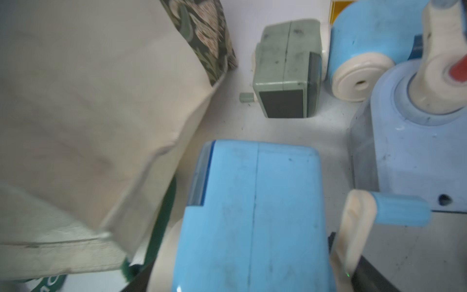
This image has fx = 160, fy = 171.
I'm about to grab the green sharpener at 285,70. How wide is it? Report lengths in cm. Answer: 5.7 centimeters
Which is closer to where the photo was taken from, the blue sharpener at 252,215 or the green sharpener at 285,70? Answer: the blue sharpener
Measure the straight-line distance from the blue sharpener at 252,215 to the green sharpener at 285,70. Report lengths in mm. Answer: 123 millimeters
